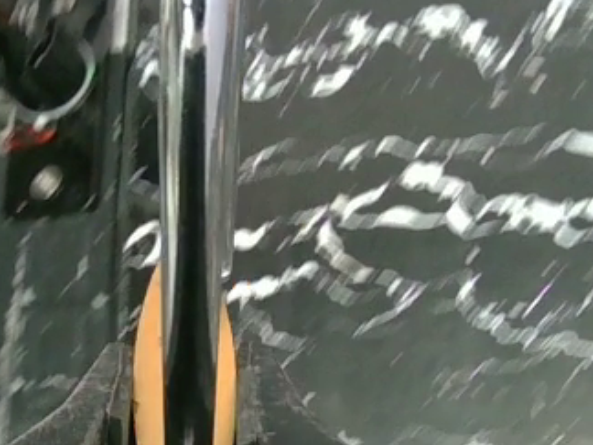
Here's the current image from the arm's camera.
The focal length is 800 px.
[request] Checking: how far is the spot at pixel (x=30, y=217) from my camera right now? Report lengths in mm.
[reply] The camera is 524 mm from the spot at pixel (x=30, y=217).
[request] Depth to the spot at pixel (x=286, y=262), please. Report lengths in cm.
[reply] About 46.6 cm from the camera.
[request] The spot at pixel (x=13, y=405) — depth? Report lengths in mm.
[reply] Looks like 469 mm.
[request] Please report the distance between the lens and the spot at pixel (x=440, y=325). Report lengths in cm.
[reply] Looks like 43.0 cm.
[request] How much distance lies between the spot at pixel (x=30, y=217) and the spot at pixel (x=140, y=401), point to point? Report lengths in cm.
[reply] My estimate is 44.5 cm.
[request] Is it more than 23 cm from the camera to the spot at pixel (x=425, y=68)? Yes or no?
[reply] yes
